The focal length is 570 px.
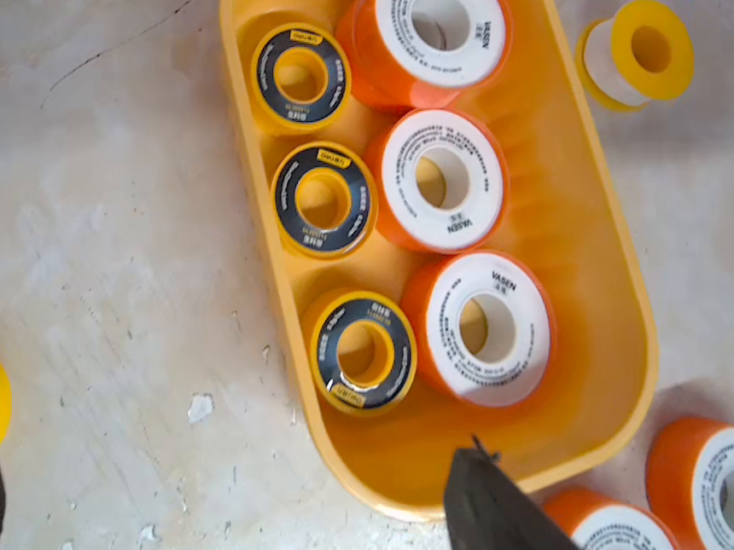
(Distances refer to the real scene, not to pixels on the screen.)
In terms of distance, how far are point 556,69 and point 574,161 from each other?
0.042 m

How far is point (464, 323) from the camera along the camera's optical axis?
323mm

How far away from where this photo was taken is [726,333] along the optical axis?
398 mm

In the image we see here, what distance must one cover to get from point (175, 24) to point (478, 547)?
25.7 centimetres

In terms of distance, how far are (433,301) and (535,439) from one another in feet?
0.219

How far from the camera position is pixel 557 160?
0.309 meters

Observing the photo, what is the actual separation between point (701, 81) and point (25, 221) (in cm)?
40.2

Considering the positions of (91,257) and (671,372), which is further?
(671,372)

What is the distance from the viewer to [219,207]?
27.9cm

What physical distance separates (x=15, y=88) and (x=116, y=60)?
5.1cm

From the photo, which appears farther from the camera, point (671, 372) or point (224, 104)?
point (671, 372)

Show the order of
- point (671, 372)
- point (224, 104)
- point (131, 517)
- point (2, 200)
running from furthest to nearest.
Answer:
point (671, 372), point (224, 104), point (131, 517), point (2, 200)

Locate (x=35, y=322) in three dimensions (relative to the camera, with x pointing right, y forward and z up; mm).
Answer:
(-150, 241, -23)

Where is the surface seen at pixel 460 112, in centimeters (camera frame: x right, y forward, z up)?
(4.6, 30.9, 8.0)

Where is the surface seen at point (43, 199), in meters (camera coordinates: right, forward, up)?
(-0.151, 0.242, 0.031)

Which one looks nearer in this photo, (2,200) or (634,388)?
(2,200)

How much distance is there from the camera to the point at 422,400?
1.029 ft

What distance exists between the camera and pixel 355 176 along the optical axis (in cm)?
29.1

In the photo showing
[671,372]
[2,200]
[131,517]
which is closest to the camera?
[2,200]

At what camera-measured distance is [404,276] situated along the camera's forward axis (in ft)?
1.039

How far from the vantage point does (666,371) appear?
0.381 metres

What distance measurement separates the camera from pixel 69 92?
24.7 cm

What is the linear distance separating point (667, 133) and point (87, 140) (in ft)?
1.102
